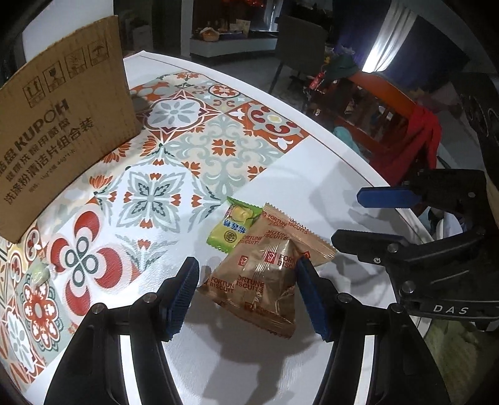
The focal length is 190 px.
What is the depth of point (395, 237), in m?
0.09
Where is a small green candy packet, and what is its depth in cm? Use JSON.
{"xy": [234, 227], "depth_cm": 14.4}
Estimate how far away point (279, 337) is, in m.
0.12
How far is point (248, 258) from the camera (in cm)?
11.4
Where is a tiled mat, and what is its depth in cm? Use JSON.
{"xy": [193, 146], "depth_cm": 19.0}
